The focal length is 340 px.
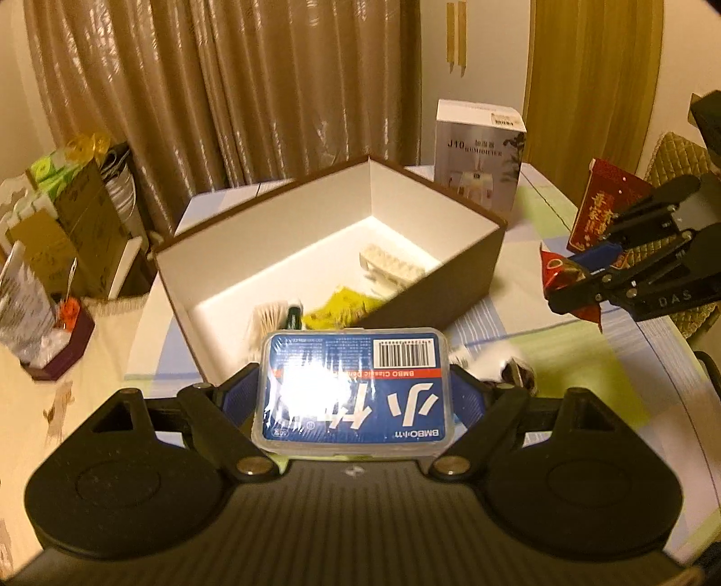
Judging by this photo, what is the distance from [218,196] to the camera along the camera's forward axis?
0.624 m

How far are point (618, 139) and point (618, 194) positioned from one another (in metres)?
0.576

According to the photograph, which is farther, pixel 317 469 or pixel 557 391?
pixel 557 391

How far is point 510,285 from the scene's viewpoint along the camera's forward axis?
44.7 cm

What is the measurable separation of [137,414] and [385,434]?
82 millimetres

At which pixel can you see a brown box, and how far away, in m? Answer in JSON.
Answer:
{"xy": [469, 266], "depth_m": 0.349}

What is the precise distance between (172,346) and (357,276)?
0.890ft

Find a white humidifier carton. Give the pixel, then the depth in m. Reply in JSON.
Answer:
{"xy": [478, 153], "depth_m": 0.454}

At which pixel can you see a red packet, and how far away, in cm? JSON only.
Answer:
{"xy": [605, 207], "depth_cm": 41.5}

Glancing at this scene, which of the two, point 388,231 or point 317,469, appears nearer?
point 317,469

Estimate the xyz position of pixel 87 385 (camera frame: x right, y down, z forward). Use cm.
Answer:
(-68.1, 23.2, 61.4)

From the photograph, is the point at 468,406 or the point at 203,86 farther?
the point at 203,86

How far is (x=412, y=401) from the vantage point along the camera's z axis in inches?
4.62

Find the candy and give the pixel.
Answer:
(558,266)

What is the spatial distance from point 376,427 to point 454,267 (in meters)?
0.243

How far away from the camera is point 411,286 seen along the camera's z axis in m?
0.292

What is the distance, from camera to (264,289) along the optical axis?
1.480ft

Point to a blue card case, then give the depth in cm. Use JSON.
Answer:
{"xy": [354, 388], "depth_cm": 12.0}

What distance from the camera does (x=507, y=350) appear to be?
13.04 inches

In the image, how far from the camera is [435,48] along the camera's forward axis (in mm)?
833

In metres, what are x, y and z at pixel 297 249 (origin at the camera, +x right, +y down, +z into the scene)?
(-0.094, -0.065, 0.497)

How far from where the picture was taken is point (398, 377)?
122mm
